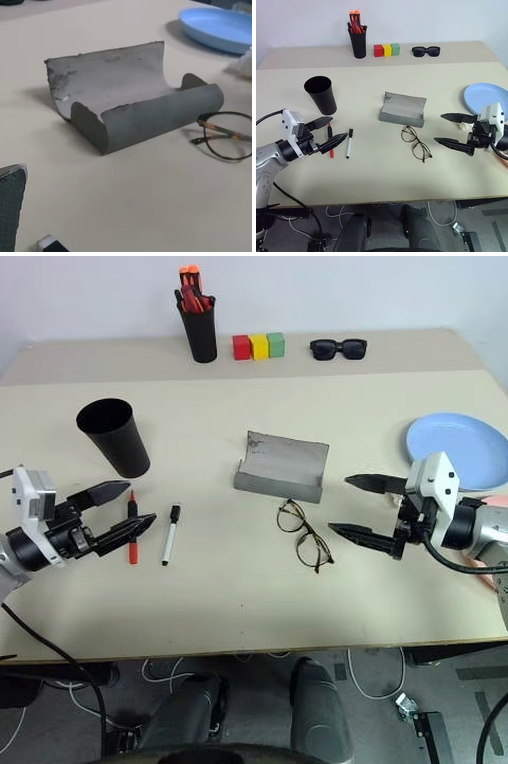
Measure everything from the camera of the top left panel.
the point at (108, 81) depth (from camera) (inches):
14.5
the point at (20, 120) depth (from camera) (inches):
11.9
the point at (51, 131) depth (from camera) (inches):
11.6
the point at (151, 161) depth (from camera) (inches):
10.9
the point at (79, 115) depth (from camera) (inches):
11.5
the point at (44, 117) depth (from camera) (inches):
12.2
